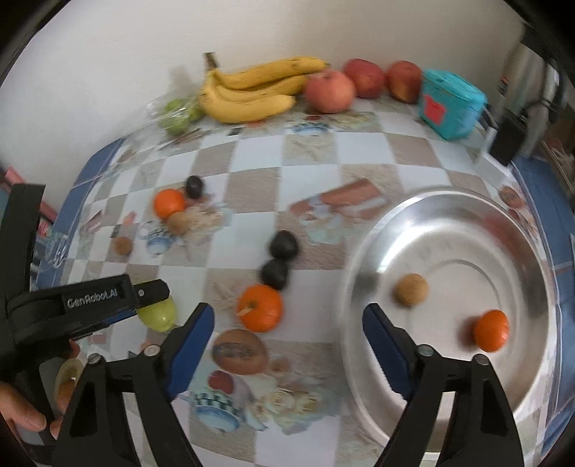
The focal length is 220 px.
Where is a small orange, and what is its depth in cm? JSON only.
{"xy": [260, 307], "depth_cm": 15.5}
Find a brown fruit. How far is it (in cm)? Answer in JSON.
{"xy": [412, 289], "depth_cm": 14.5}
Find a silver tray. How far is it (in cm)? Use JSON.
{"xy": [476, 258], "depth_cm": 15.8}
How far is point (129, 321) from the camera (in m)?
0.200
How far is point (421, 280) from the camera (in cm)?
14.5
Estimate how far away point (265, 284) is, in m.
0.179
